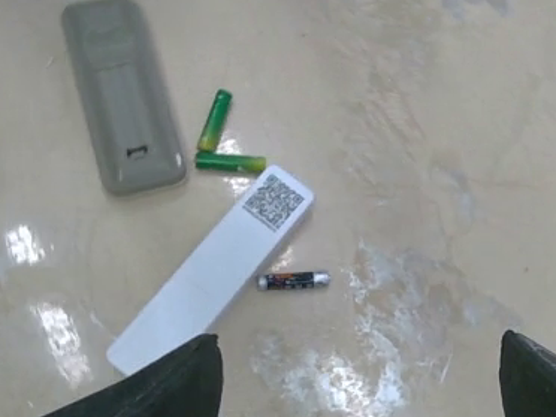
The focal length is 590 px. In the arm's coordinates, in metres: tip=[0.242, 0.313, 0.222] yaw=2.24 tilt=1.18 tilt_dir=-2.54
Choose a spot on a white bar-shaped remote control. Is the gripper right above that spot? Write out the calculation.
White bar-shaped remote control: pixel (195, 296)
Where the gripper would land: (306, 407)
Offset right in the image ≈ -0.065 m
Offset up in the image ≈ 0.059 m
Image right, in the arm's axes = (cos(yaw), sin(yaw)) = (cos(2.24), sin(2.24)) = (-0.620, 0.784)
Image up, in the arm's axes = (-sin(yaw), cos(yaw)) = (-0.784, -0.620)
Move = offset right × image right + offset up × image up = -0.065 × (-0.620, 0.784) + 0.059 × (-0.784, -0.620) = (-0.006, -0.088) m
Target = tip + move = (0.242, 0.313) + (-0.006, -0.088) = (0.236, 0.225) m
Length of the move = √((-0.006)² + (-0.088)²) = 0.088 m
Lined up (within 0.02 m)? 0.088 ≥ 0.02, so no
